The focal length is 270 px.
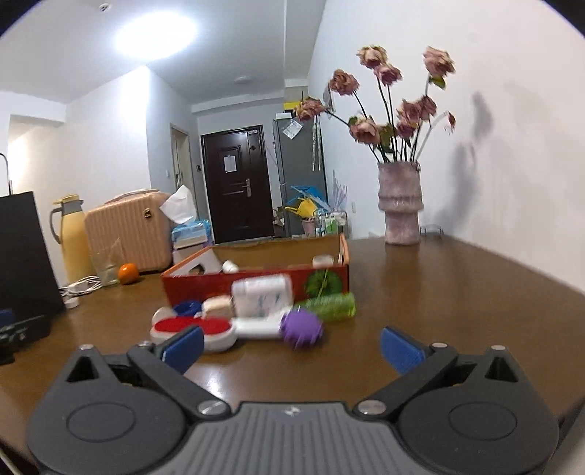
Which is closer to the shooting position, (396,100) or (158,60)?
(396,100)

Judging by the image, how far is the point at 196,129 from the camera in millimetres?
4298

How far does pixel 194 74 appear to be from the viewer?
288.4 cm

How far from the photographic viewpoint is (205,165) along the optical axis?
460.4 cm

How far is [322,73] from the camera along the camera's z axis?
2.283 meters

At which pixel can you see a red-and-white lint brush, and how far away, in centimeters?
[214, 327], 33.7 centimeters

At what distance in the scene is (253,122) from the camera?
4428 mm

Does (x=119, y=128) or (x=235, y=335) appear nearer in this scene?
(x=235, y=335)

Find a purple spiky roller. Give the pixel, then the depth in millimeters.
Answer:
(302, 329), 314 millimeters

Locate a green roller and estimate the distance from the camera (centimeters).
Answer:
(329, 307), 36.7 centimeters

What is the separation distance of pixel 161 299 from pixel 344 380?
44.0cm

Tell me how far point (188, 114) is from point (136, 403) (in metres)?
4.928

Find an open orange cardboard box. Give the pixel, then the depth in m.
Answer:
(210, 285), 0.434 m

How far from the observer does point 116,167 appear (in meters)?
2.492

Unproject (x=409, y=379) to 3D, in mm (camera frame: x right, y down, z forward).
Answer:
(33, 33, 67)

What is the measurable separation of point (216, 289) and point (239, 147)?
4.734m

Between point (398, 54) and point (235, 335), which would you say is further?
point (398, 54)

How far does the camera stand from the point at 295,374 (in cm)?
27.5

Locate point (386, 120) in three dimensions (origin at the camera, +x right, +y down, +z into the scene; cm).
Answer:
(45.2, -69.7, 114.2)

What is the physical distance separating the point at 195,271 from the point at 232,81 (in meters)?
4.045

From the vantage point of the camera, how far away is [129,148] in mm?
2457
